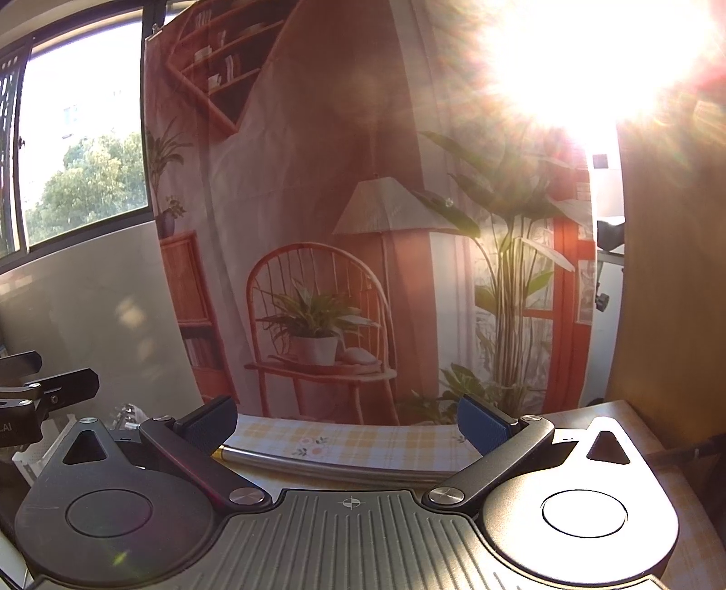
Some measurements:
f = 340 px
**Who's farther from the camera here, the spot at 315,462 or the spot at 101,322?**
The spot at 101,322

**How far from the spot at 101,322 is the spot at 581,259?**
1608 millimeters

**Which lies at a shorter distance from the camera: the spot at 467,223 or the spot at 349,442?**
The spot at 349,442

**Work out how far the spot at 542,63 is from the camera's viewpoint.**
486 millimeters

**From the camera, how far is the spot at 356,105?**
656 millimeters

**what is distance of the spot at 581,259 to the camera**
606 millimeters

